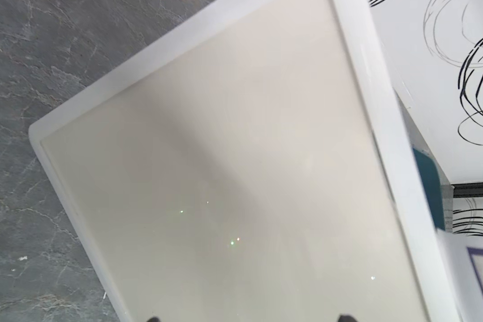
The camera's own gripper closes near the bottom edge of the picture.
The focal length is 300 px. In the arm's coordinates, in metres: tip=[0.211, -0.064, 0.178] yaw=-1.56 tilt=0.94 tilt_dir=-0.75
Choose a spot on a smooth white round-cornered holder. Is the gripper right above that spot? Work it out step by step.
Smooth white round-cornered holder: pixel (230, 167)
Where the gripper would land: (90, 254)
Offset right in the image ≈ 0.021 m
Offset up in the image ≈ 0.051 m
Image right, in the arm's axes = (cos(yaw), sin(yaw)) = (cos(-1.56), sin(-1.56)) = (0.011, -1.000)
Image up, in the arm's axes = (-sin(yaw), cos(yaw)) = (1.000, 0.011)
Move = offset right × image right + offset up × image up = 0.021 × (0.011, -1.000) + 0.051 × (1.000, 0.011) = (0.051, -0.020) m
Goal = tip + move = (0.211, -0.064) + (0.051, -0.020) = (0.262, -0.084) m
Distance to move = √(0.051² + (-0.020)²) = 0.055 m
Lined up (within 0.02 m)? 0.055 ≥ 0.02, so no
